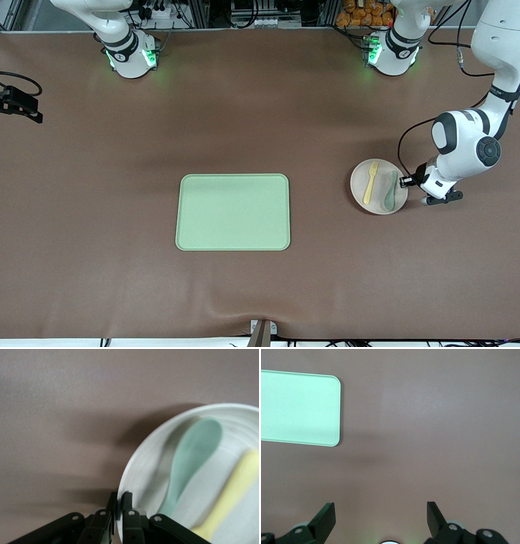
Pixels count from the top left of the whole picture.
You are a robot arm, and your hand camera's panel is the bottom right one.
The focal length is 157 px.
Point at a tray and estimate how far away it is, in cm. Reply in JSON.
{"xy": [299, 408], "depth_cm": 60.5}
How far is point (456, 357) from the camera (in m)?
0.550
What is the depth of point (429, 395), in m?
0.578
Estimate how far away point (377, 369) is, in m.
0.568
